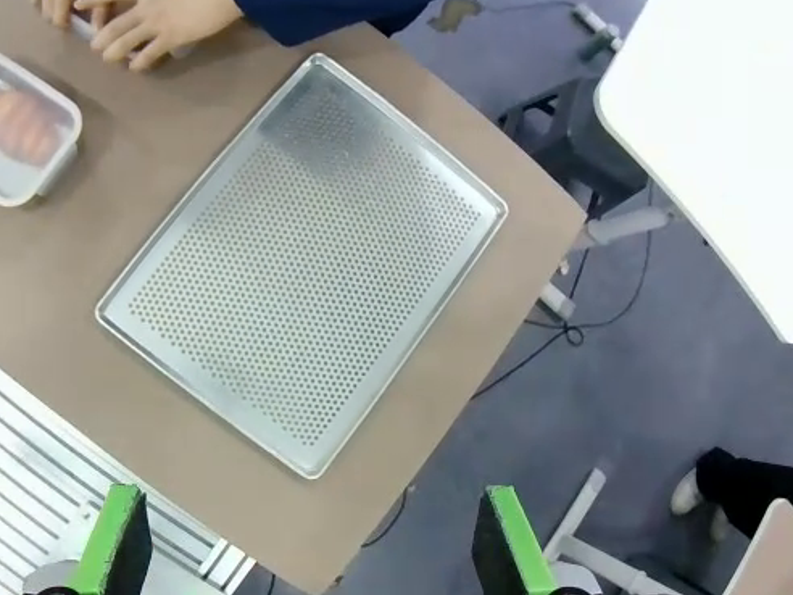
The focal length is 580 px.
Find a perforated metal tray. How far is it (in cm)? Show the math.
Pixel: (282, 295)
Endpoints: (200, 401), (414, 127)
Span in the image = sqrt((414 - 200)**2 + (401 - 127)**2) = 348 px
True span ~ 40.8 cm
Distance from the camera = focal length * true span / span in the image = 580 * 40.8 / 348 = 68.0 cm
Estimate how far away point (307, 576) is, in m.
0.64
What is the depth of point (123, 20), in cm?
53.5
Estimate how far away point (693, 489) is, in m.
1.68
